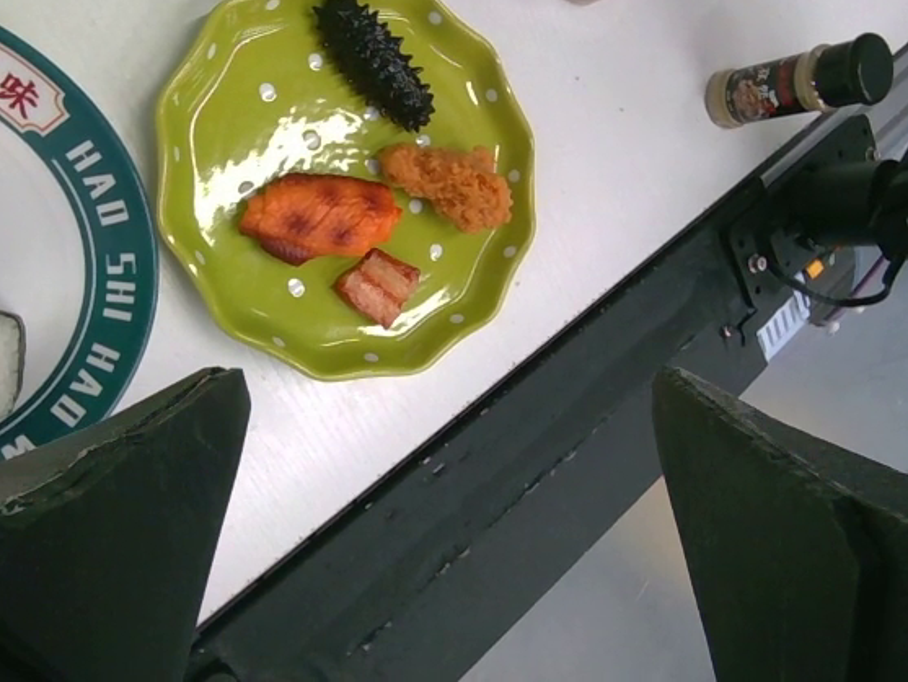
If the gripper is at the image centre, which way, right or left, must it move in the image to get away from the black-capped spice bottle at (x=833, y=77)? left
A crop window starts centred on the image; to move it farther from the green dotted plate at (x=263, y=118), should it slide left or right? right
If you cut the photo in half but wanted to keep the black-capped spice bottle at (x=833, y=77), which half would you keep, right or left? right
